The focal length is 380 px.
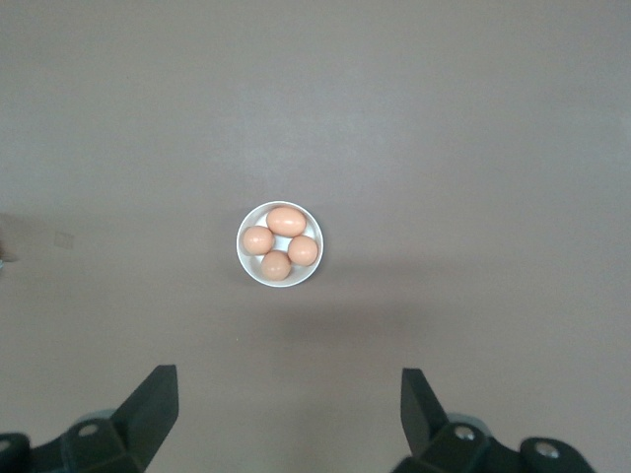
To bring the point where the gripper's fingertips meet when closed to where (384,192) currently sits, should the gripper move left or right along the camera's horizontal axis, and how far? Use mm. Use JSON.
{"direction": "right", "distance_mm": 107}

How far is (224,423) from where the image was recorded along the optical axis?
60.3 centimetres

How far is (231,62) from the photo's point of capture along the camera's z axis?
0.54m

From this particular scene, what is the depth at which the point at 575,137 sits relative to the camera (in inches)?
21.45

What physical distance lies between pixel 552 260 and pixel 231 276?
1.581 ft

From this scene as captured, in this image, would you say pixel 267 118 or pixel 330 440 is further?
pixel 330 440

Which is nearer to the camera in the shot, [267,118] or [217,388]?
[267,118]

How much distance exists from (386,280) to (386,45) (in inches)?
13.27

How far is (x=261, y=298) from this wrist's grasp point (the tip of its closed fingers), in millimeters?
423

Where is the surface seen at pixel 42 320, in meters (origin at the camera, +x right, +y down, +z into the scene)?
(-0.429, 0.129, 0.589)

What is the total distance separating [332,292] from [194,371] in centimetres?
25.1

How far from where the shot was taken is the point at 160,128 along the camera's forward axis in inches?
21.80

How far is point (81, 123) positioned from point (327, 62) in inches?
14.60

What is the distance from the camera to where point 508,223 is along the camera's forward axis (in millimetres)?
560

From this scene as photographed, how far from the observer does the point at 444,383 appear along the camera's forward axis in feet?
1.93

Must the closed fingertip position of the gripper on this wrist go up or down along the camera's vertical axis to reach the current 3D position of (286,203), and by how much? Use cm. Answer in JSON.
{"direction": "up", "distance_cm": 10.7}

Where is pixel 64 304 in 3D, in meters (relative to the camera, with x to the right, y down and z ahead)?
(-0.393, 0.104, 0.586)

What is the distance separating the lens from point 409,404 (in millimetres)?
134

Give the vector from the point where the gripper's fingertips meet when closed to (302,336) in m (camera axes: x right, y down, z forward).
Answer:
(-0.013, 0.091, 0.421)

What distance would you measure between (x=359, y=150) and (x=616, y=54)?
38.2cm

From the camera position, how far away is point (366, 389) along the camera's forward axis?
592mm

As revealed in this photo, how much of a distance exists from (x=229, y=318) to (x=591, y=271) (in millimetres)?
550

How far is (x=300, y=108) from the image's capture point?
54.7cm

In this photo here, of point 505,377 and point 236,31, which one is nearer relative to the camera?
point 236,31

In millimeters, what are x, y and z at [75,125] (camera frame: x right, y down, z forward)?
(-357, -165, 555)
